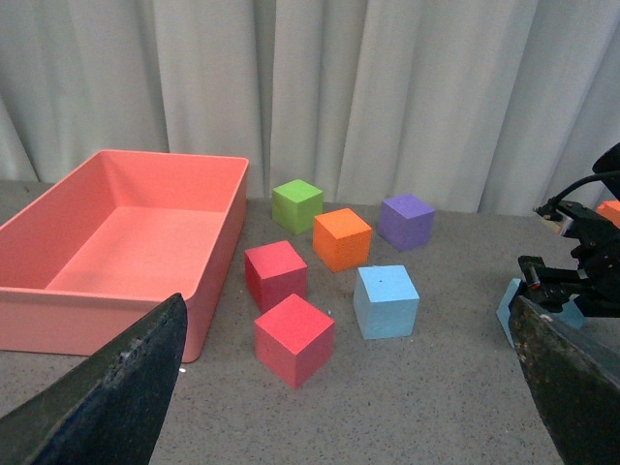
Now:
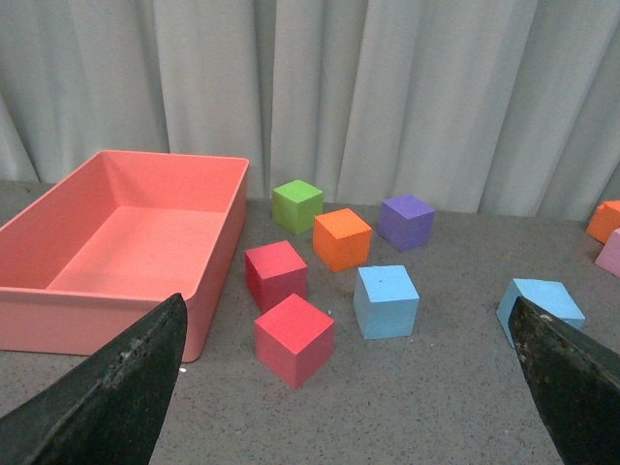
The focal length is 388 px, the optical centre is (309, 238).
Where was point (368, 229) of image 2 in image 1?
[368, 228]
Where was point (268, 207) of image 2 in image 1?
[268, 207]
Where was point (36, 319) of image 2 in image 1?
[35, 319]
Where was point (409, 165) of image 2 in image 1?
[409, 164]
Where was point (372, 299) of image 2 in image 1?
[372, 299]
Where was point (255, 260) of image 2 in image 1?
[255, 259]
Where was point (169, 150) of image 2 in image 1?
[168, 150]
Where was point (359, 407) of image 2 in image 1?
[359, 407]
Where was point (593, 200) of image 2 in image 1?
[593, 199]
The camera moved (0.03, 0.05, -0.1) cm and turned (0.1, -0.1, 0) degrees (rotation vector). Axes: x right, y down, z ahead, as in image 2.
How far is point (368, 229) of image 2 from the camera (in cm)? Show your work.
In image 1: (368, 228)
Lens distortion: small
Without the rotation = (368, 228) rotated by (-0.1, 0.1, 0) degrees = (369, 229)
Disparity in x = 369 - 368 = 1 px, too small to triangulate
Depth by eye ≈ 54.2 cm
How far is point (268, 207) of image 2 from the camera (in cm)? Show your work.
In image 1: (268, 207)
Lens distortion: small
Without the rotation = (268, 207) rotated by (-0.1, 0.1, 0) degrees = (269, 208)
Disparity in x = 269 - 268 = 1 px, too small to triangulate
Depth by eye ≈ 69.9 cm
